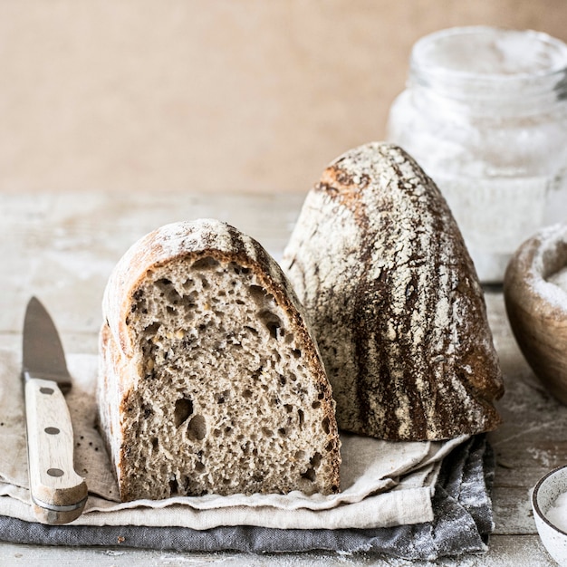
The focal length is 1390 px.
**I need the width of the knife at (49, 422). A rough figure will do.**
The knife at (49, 422) measures 2cm across.

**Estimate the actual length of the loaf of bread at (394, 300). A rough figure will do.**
The object referred to as the loaf of bread at (394, 300) is roughly 17cm long.

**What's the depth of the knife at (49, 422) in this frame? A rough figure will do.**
From where the picture was taken, the knife at (49, 422) is about 77cm away.

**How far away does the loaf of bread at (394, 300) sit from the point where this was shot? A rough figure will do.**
The distance between the lens and the loaf of bread at (394, 300) is 79cm.

